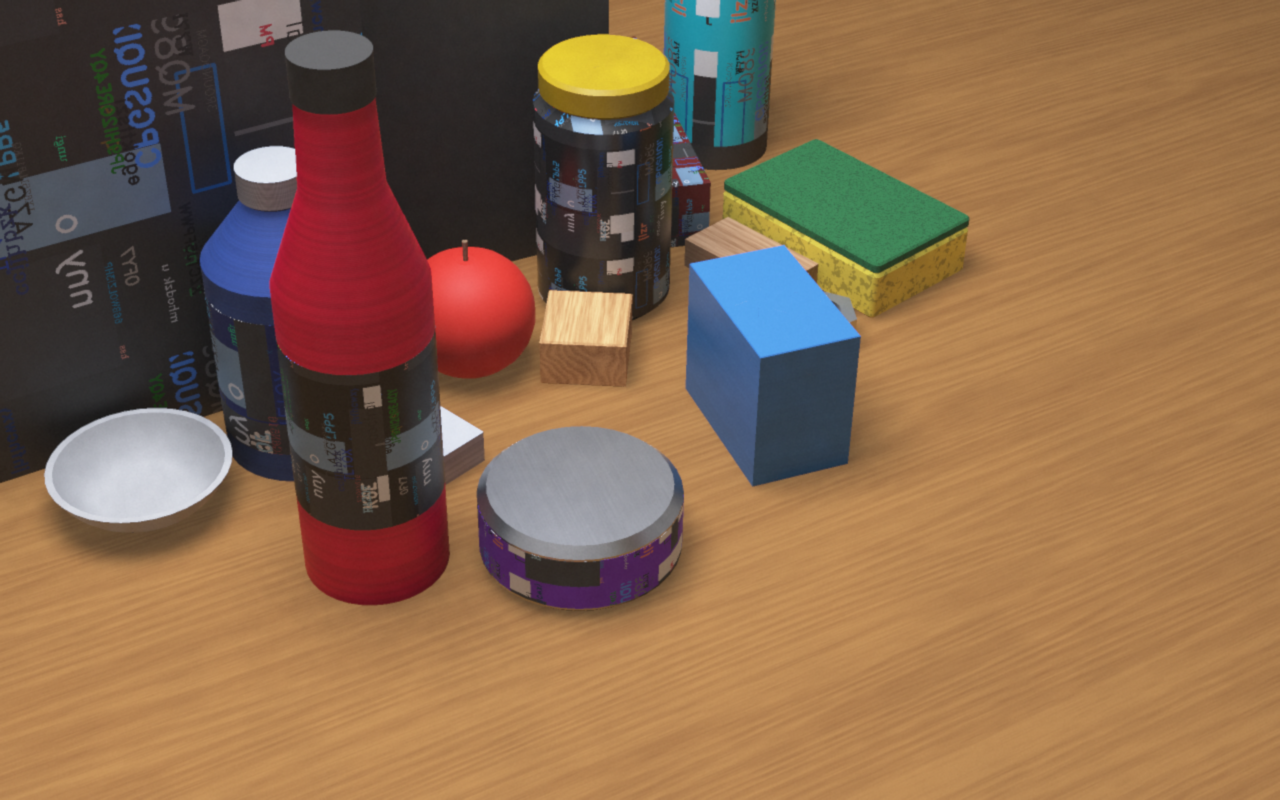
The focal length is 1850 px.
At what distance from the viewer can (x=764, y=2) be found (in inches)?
38.78

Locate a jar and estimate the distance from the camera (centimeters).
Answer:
[604,169], 85.1 centimeters

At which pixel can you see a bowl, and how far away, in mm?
[139,469], 809 mm

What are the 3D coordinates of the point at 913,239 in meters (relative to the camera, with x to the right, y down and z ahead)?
(0.136, -0.080, 0.916)

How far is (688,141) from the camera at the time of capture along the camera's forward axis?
38.69 inches

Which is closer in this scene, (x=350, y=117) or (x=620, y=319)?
(x=350, y=117)

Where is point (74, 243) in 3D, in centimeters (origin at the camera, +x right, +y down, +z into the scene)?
(-23.4, -6.5, 76.4)

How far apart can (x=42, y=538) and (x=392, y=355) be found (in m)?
0.202

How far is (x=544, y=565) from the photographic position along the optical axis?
72.9 centimetres

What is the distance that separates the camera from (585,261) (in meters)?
0.882

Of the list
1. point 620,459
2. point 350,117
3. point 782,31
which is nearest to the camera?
point 350,117

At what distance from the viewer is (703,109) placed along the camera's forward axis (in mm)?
1013

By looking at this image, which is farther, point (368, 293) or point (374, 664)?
point (374, 664)

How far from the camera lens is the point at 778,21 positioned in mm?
1190

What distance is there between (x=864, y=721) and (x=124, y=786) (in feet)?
0.899

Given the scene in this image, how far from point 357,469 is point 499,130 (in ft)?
0.856

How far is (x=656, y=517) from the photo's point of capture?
0.740 metres

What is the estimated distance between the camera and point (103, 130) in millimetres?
745

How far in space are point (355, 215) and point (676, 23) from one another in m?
0.386
